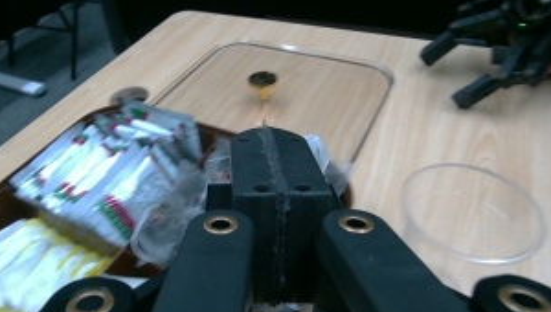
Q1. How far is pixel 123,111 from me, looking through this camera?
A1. 36.7 centimetres from the camera.

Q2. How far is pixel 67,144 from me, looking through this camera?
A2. 33.7 centimetres from the camera.

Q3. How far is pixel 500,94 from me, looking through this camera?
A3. 46.5 centimetres from the camera.

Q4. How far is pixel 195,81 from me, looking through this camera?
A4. 51.0 centimetres from the camera.

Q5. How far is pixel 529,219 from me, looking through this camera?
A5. 33.9 centimetres from the camera.

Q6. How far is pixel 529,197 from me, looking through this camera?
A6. 35.6 centimetres from the camera.

